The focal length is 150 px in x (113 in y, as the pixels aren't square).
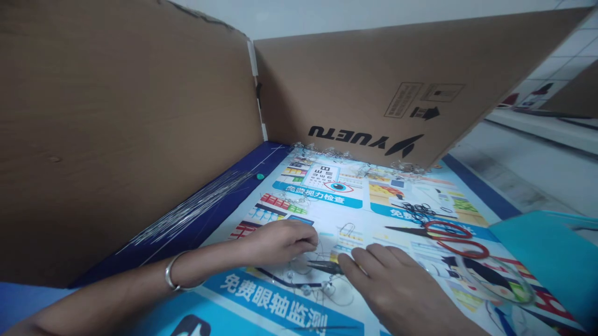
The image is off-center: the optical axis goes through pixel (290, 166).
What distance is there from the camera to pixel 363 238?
30.3 cm

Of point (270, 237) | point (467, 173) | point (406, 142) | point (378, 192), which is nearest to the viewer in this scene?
point (270, 237)

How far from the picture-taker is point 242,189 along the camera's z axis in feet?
1.404

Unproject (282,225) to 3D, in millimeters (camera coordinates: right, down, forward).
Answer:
(-11, 114, 213)

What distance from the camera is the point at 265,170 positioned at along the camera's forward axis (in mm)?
504

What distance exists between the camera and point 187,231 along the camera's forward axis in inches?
12.31

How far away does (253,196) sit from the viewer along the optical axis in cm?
39.8

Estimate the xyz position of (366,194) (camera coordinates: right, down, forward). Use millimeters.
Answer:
(215, 105, 415)

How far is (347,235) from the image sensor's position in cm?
30.5

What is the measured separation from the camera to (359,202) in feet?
1.272

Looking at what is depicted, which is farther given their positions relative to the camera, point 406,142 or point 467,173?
point 467,173

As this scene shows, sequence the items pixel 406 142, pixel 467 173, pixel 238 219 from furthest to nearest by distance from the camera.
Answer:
pixel 467 173 > pixel 406 142 > pixel 238 219

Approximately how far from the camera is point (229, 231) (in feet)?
1.012

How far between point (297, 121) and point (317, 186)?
0.361 metres

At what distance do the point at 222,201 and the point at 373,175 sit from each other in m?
0.471

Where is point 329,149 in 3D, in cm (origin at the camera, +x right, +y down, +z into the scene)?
(15.4, -9.0, 58.0)

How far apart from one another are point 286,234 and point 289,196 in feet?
0.647

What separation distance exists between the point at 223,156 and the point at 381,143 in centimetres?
52.6

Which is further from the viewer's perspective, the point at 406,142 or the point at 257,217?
the point at 406,142

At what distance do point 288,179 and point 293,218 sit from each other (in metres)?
0.158

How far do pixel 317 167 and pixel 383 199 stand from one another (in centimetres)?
23.2

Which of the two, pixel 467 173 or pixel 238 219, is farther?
pixel 467 173

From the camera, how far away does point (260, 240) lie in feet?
0.628
